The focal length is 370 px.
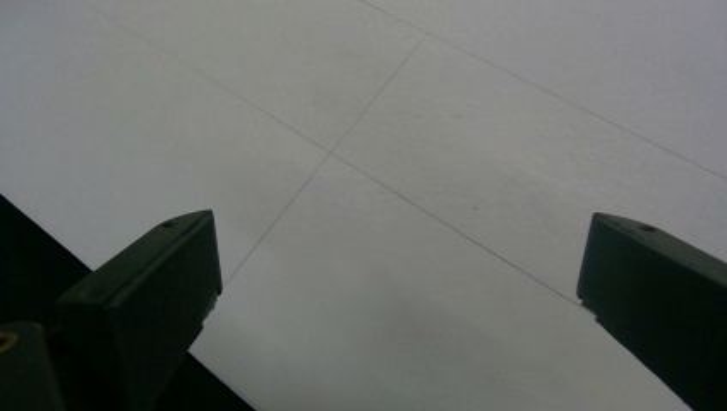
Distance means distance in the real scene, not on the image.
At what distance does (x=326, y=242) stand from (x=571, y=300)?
4.34 inches

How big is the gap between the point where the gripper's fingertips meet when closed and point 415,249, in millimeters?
61

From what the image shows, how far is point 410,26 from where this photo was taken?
214mm

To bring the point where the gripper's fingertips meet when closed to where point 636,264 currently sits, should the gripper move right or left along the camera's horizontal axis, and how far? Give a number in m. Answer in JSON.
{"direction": "right", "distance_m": 0.048}

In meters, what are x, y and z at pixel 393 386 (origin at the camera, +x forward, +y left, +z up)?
(0.150, -0.012, -0.073)

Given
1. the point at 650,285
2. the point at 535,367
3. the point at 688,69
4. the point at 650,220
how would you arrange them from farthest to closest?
1. the point at 688,69
2. the point at 650,220
3. the point at 535,367
4. the point at 650,285

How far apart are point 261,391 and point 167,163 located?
0.119m

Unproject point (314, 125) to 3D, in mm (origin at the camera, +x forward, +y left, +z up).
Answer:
(193, 25, 41)

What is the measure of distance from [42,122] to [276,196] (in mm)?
137

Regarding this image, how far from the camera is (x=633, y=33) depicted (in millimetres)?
209

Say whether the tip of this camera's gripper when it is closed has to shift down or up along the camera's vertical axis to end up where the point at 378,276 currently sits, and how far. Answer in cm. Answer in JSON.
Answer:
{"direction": "down", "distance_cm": 2.5}

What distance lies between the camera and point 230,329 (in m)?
0.159

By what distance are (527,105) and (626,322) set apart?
0.141 metres

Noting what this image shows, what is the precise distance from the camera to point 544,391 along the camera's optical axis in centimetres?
14.8

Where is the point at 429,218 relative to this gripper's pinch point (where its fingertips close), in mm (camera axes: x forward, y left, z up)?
(62, -22, 0)

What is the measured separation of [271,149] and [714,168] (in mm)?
217

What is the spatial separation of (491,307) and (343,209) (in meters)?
0.079

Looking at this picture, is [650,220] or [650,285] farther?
[650,220]

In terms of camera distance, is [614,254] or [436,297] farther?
[436,297]

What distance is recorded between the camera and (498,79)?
20.0 centimetres

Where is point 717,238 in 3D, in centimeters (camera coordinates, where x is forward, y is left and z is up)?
(16.8, -16.1, -1.5)

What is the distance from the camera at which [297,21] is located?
0.715ft

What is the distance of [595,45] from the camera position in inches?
8.14

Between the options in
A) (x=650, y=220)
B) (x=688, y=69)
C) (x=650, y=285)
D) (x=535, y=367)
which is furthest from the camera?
(x=688, y=69)

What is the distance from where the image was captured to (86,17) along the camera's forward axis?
0.732ft

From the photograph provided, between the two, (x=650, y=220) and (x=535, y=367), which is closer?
(x=535, y=367)

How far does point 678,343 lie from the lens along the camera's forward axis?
69mm
